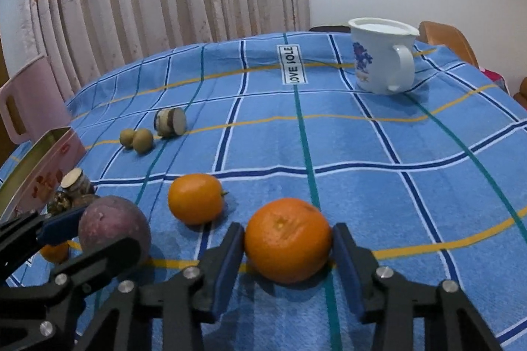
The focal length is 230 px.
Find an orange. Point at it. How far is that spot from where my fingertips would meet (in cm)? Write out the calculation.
Where the fingertips would meet: pixel (287, 234), depth: about 12.9 cm
Orange: pixel (288, 242), depth: about 10.2 cm
Forward = object depth - fingertip depth = 10.2 - 12.9 = -2.7 cm
Right of the fingertips: about 0.0 cm
Down from the fingertips: about -0.4 cm
Straight-line distance = sqrt(forward^2 + right^2 + down^2) = sqrt((-2.7)^2 + 0.0^2 + (-0.4)^2) = 2.7 cm
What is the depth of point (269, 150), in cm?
20.0
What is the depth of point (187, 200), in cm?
13.6
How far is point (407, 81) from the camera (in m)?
0.233
